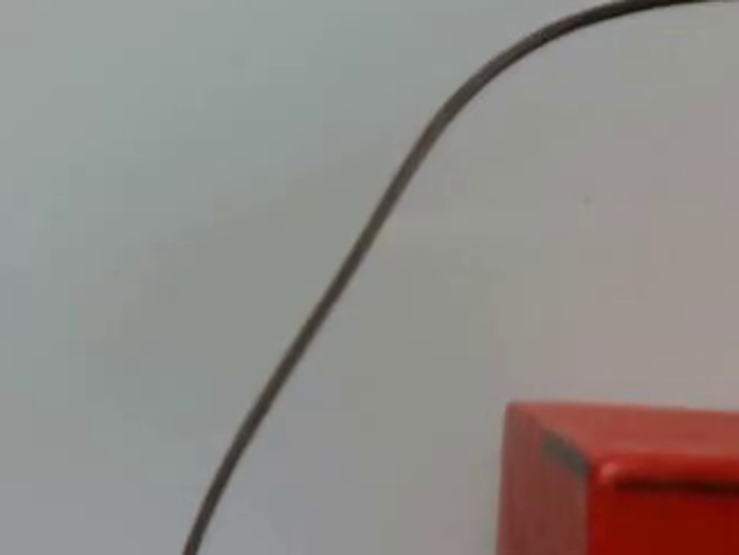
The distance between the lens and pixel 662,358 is 5.9 inches.
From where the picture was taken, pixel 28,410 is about 5.9 inches away.
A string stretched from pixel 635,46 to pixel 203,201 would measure 1.9 inches.
